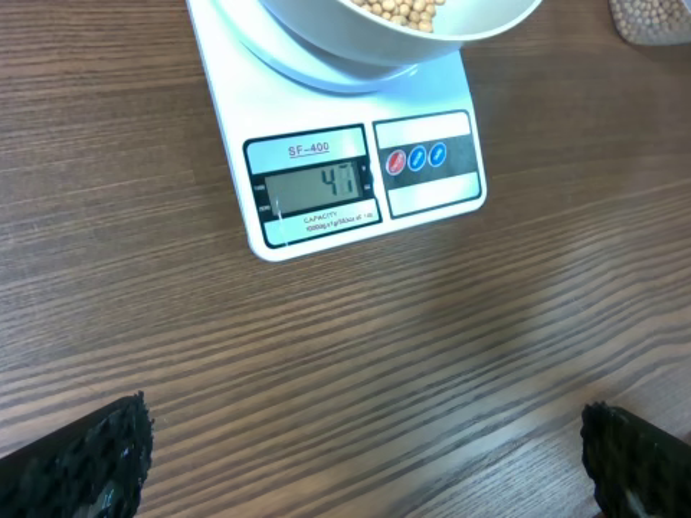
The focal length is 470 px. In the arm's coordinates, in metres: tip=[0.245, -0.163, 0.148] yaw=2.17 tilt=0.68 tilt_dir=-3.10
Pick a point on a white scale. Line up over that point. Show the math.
White scale: at (353, 138)
Going straight down, the gripper lands at: (252, 355)
Offset right in the picture: about 0.045 m
Offset up in the picture: about 0.117 m
Picture right, in the arm's axes = (cos(yaw), sin(yaw)) = (cos(2.17), sin(2.17)) = (-0.564, 0.826)
Picture up, in the arm's axes = (-sin(yaw), cos(yaw)) = (-0.826, -0.564)
Move = offset right * picture right + offset up * picture up = 0.045 * (-0.564, 0.826) + 0.117 * (-0.826, -0.564) = (-0.122, -0.029) m
Goal = tip + move = (0.245, -0.163) + (-0.122, -0.029) = (0.123, -0.192) m
Distance to move = sqrt((-0.122)^2 + (-0.029)^2) = 0.125 m
Lined up already (within 0.02 m)? 0.125 >= 0.02, so no
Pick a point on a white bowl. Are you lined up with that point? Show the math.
White bowl: at (330, 22)
Going straight down, the gripper lands at: (252, 355)
Offset right in the picture: about 0.012 m
Offset up in the picture: about 0.137 m
Picture right, in the arm's axes = (cos(yaw), sin(yaw)) = (cos(2.17), sin(2.17)) = (-0.564, 0.826)
Picture up, in the arm's axes = (-sin(yaw), cos(yaw)) = (-0.826, -0.564)
Move = offset right * picture right + offset up * picture up = 0.012 * (-0.564, 0.826) + 0.137 * (-0.826, -0.564) = (-0.120, -0.067) m
Goal = tip + move = (0.245, -0.163) + (-0.120, -0.067) = (0.125, -0.230) m
Distance to move = sqrt((-0.120)^2 + (-0.067)^2) = 0.137 m
Lined up (within 0.02 m)? 0.137 >= 0.02, so no
